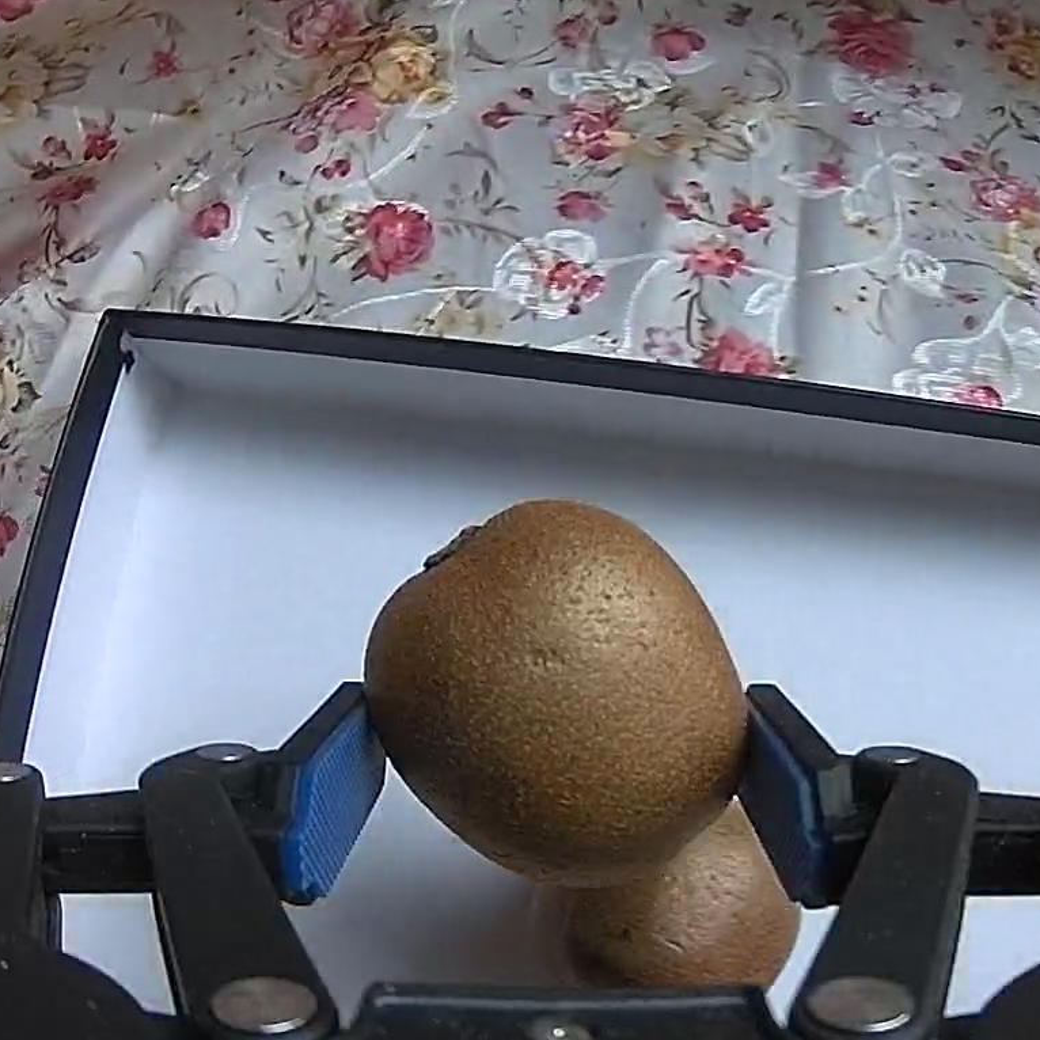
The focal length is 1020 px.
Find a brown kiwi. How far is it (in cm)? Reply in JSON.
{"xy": [553, 678], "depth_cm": 12.2}
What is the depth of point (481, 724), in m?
0.123
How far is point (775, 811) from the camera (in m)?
0.114
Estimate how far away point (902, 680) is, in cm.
22.8
